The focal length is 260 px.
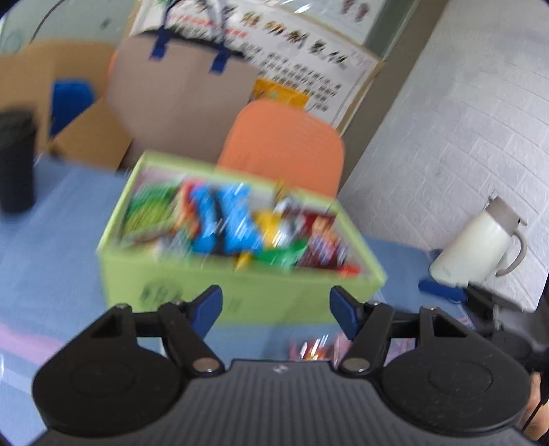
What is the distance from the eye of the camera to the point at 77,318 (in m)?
0.17

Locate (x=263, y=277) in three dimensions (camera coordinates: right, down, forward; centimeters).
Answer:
(-1.6, 4.1, 20.9)

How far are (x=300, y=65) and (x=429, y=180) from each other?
2.027 ft

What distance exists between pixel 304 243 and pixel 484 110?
30.20 inches

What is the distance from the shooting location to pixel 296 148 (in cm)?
67.3

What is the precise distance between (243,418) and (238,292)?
0.17 meters

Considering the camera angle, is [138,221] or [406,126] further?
[406,126]

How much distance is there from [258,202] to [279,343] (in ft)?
0.61

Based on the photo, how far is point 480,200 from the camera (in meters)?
0.56

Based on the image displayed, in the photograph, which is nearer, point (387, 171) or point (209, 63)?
point (209, 63)

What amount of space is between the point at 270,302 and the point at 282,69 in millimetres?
874

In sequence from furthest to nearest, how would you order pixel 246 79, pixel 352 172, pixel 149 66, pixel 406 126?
1. pixel 352 172
2. pixel 406 126
3. pixel 246 79
4. pixel 149 66

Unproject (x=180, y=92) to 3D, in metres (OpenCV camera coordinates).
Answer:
(-0.279, -0.373, 0.591)

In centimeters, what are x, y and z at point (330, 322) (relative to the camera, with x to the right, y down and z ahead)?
(6.0, 11.9, 30.2)

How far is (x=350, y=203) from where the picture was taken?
111.1cm

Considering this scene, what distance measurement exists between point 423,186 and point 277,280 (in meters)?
0.75

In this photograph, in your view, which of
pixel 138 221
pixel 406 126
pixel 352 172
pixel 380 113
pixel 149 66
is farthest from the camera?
pixel 352 172

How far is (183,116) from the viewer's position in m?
0.63

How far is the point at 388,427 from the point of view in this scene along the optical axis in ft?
0.12

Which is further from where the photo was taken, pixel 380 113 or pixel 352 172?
pixel 352 172

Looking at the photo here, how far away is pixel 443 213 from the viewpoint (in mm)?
674

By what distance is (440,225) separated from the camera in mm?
678

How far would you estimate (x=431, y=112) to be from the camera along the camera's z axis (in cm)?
75.1
